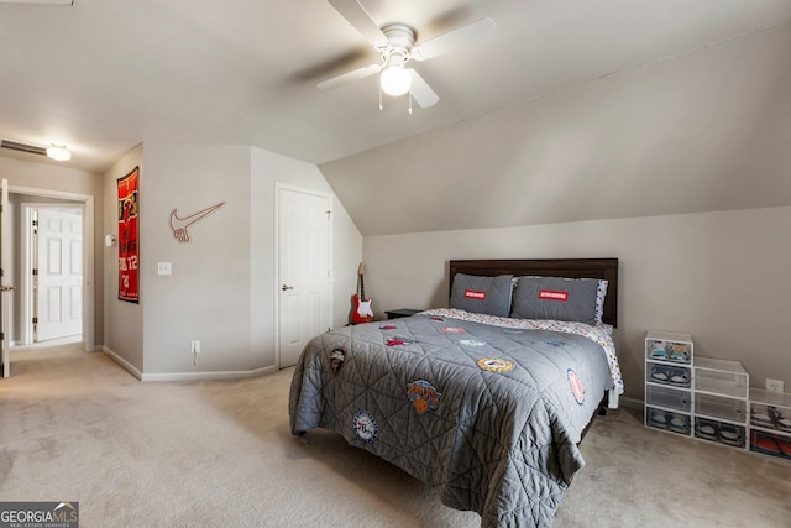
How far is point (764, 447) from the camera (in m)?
2.180
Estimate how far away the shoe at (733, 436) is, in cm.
228.3
